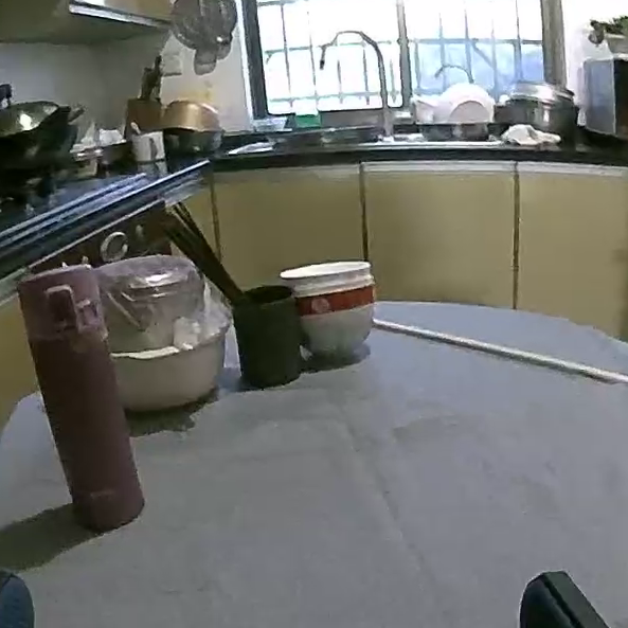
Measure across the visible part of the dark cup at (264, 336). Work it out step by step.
Physical size ~ 7.6 cm
Opposite edges: (237, 340), (301, 331)
Size in the image = sqrt((301 - 237)**2 + (340 - 331)**2) = 65 px
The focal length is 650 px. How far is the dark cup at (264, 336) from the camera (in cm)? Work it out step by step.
Distance = focal length * physical size / size in the image = 650 * 7.6 / 65 = 76.0 cm
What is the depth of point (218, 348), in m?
0.741
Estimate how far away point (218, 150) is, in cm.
206.4
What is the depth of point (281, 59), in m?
2.241
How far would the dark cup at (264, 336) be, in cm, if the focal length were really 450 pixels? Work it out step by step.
Distance = focal length * physical size / size in the image = 450 * 7.6 / 65 = 52.6 cm
